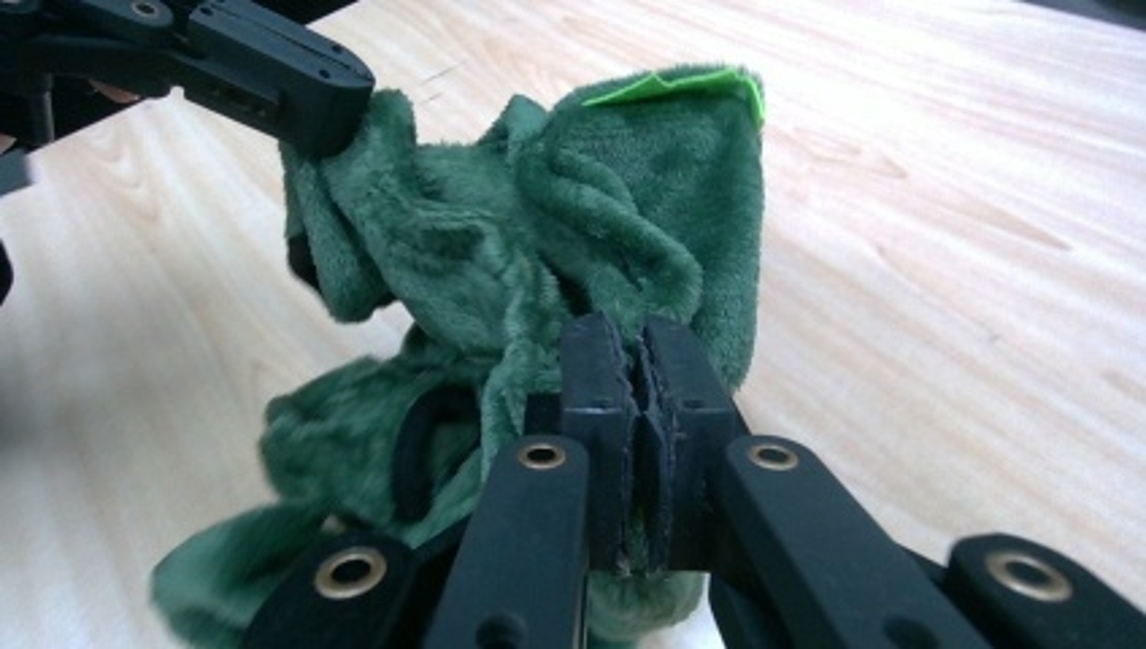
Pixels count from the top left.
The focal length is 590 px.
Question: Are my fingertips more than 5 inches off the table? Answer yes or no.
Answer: No

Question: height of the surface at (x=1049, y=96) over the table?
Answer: Its height is 0.0 inches.

